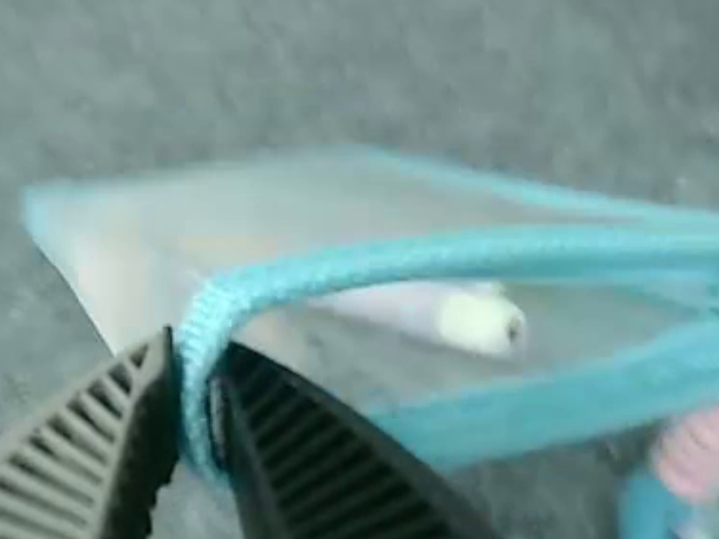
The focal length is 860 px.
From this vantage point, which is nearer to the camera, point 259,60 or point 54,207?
point 54,207

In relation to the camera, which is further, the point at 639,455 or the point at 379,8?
the point at 379,8

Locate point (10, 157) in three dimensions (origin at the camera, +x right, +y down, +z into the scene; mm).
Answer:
(-144, -46, 343)

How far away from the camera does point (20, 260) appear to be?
0.31 metres

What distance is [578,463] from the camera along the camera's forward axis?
271mm

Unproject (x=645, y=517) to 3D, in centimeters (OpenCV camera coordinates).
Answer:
(7.9, 6.8, 25.6)

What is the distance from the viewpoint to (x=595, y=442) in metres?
0.28

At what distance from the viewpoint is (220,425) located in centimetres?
11.7

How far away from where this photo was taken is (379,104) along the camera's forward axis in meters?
0.37

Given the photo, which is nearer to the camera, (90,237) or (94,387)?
(94,387)

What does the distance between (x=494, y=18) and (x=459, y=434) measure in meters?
0.31

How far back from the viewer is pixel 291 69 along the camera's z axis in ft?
1.27

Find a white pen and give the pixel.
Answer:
[438, 312]

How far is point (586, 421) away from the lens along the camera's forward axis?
155 millimetres

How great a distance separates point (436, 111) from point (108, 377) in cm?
28.0

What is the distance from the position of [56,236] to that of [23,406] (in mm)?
72

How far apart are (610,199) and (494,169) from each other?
1.76 inches

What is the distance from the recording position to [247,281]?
116mm
